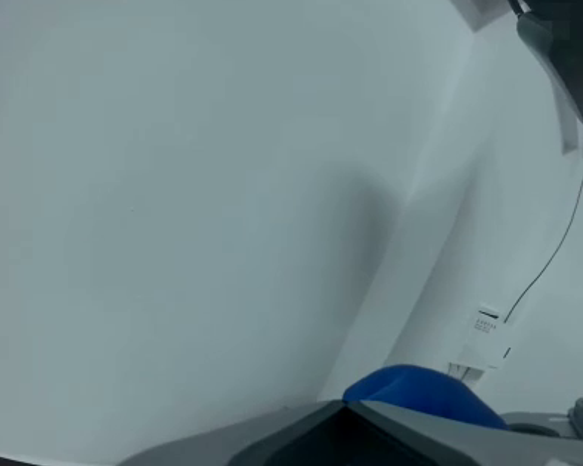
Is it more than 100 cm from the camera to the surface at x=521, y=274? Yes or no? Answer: no
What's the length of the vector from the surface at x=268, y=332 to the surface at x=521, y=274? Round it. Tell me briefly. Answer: It's about 77 cm.
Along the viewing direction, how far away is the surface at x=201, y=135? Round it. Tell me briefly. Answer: The surface at x=201, y=135 sits about 29 cm away.
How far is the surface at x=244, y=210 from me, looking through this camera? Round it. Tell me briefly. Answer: About 33 cm from the camera.
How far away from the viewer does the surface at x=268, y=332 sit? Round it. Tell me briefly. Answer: Looks like 38 cm.
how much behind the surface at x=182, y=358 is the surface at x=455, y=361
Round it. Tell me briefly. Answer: Approximately 15 cm.
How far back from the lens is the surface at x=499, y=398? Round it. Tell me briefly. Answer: The camera is 48 cm from the surface at x=499, y=398.
